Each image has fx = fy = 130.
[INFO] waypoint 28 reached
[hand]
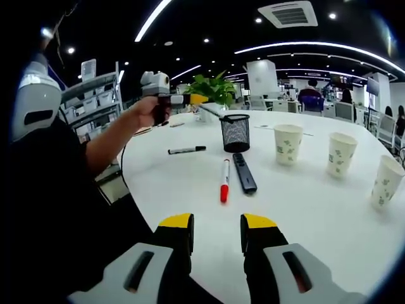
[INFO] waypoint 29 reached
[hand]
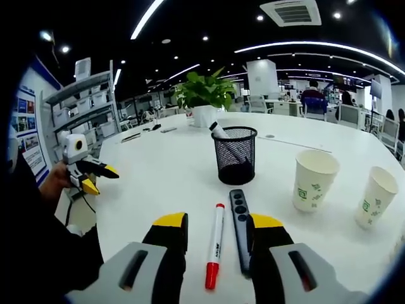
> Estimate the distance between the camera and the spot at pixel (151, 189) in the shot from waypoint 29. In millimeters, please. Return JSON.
{"answer_mm": 275}
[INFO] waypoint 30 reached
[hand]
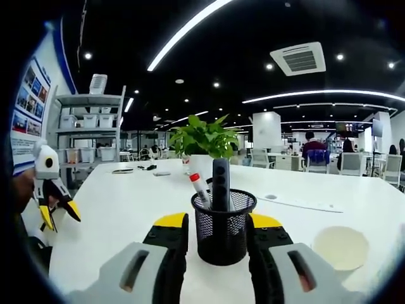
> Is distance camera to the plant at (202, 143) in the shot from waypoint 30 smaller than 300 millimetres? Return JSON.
{"answer": false}
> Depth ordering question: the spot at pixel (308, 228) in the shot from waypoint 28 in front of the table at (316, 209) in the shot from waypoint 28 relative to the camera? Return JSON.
{"answer": true}
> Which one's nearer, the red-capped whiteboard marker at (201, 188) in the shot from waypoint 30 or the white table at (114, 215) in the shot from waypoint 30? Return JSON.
{"answer": "red-capped whiteboard marker"}
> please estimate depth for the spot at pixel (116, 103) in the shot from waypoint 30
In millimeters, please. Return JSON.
{"answer_mm": 1999}
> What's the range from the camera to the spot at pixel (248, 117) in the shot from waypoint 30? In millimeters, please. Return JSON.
{"answer_mm": 5328}
